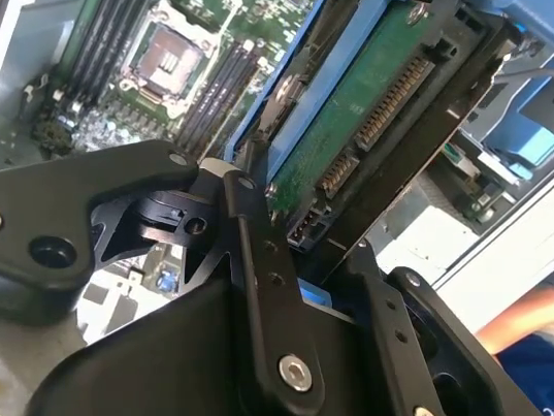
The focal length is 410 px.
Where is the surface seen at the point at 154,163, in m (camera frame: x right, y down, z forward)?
(-0.031, -0.011, 0.102)

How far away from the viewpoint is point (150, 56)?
1.340 feet

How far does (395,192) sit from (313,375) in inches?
2.21

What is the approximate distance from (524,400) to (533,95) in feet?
1.09

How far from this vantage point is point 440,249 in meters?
0.37

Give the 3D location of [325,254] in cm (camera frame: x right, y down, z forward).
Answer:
(1.4, 1.3, 11.8)

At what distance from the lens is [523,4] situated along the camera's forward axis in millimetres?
79

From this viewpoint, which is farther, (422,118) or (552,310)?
(552,310)

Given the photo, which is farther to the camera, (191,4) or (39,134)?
(39,134)

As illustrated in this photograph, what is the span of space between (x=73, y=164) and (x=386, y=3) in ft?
0.30

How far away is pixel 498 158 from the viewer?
0.34m

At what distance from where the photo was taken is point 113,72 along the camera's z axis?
0.42 m

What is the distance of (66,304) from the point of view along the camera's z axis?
6.6cm

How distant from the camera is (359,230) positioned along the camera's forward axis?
0.11 meters

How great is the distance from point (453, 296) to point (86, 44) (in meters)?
0.61

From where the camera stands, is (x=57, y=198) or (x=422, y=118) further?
(x=422, y=118)

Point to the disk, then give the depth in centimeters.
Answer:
(375,112), 10.3 centimeters

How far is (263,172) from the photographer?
0.14 metres
